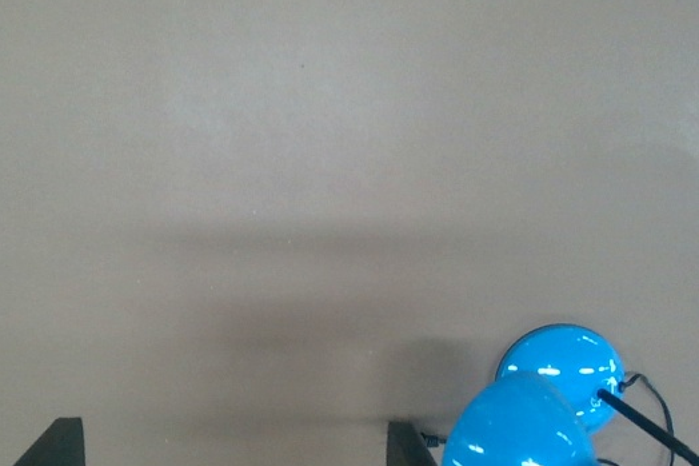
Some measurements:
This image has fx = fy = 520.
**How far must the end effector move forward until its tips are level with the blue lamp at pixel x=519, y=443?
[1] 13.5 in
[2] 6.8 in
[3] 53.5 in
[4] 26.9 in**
[2] 6.8 in

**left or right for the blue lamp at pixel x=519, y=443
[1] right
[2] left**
[1] right

